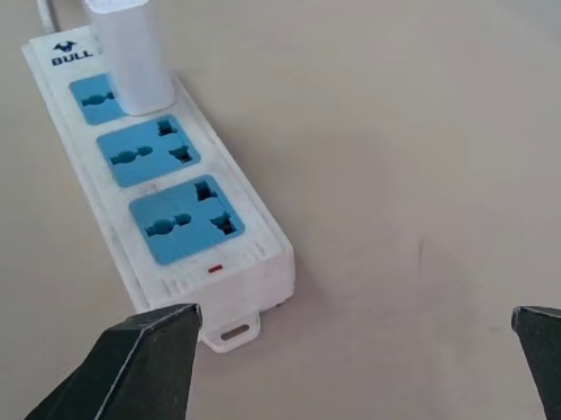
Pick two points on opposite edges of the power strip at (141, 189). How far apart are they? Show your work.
True size ≈ 5.8 cm
Opposite edges: (94, 213), (225, 148)
Size in the image = √((225 - 94)² + (213 - 148)²) = 146 px
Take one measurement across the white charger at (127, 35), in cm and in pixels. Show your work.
True size ≈ 2.2 cm
Opposite edges: (101, 45), (154, 26)
Size in the image = √((154 - 101)² + (45 - 26)²) = 56 px
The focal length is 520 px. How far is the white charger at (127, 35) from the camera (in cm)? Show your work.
Depth = focal length × true size / size in the image = 520 × 2.2 / 56 = 20.4 cm
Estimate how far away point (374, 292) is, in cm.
21.4
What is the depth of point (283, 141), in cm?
26.2
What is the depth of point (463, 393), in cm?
19.0
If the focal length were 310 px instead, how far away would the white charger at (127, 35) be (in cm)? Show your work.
Depth = focal length × true size / size in the image = 310 × 2.2 / 56 = 12.2 cm
